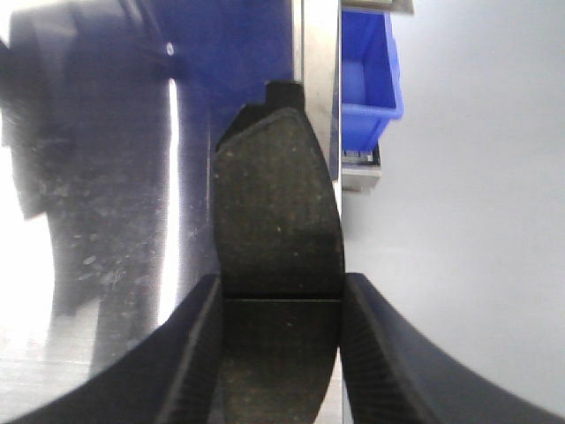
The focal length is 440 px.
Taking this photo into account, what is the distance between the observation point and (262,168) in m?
0.117

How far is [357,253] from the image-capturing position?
131.2 centimetres

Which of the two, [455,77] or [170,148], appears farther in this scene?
[455,77]

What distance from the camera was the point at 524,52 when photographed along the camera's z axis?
1.659 meters

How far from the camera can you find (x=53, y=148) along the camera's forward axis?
1.399ft

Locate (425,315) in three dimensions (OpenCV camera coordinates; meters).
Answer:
(0.401, 0.331, 1.224)

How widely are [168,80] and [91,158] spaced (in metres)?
0.116

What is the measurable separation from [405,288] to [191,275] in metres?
1.022

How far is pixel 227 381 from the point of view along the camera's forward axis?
0.123 m

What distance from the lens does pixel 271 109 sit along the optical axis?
11.9 cm

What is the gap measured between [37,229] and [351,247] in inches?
40.79

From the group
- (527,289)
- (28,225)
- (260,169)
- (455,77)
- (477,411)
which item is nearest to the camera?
(477,411)

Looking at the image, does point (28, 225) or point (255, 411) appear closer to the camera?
point (255, 411)

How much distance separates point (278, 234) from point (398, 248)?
1256 millimetres

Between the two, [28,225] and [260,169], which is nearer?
[260,169]

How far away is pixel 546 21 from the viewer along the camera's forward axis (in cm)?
171.2

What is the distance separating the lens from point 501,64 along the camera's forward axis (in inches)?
64.65

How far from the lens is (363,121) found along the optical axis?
1039mm

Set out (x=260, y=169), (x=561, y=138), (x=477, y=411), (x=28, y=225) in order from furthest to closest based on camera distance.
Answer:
(x=561, y=138)
(x=28, y=225)
(x=260, y=169)
(x=477, y=411)

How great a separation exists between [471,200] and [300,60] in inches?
43.31

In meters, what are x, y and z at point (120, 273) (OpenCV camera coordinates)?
(-0.133, 0.063, 0.362)

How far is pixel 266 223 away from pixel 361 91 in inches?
49.64

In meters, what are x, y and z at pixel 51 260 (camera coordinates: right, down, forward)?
(-0.194, 0.053, 0.370)
